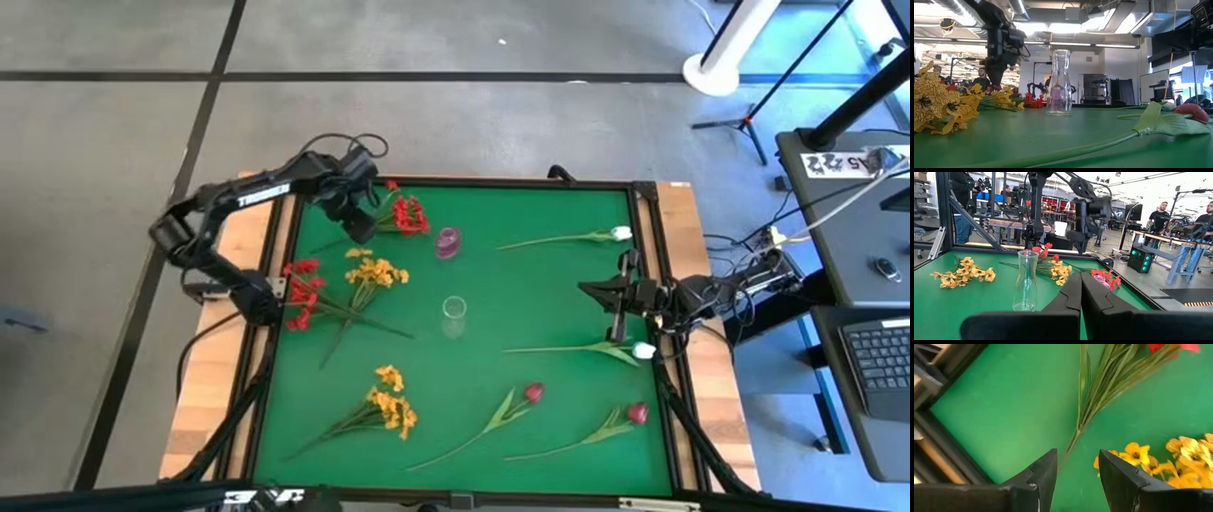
Report the depth value at the point at (1063, 501).
A. 40.4 centimeters
B. 21.1 centimeters
B

Estimate the distance that separates the point at (954, 436) and the green stem at (1075, 435).
A. 17.2 centimeters
B. 49.5 centimeters
C. 24.4 centimeters
D. 34.8 centimeters
A

How far into the scene is the green stem at (1075, 435), counting from the camera?
A. 10.6 centimeters
B. 18.8 centimeters
C. 33.4 centimeters
B

Could you tell me how far apart the point at (947, 372) and the point at (959, 393) really are?
A. 2.8 centimeters
B. 11.2 centimeters
C. 5.6 centimeters
A

Tell me the distance between the camera and the point at (959, 393).
A. 12.8 centimeters
B. 19.8 centimeters
B

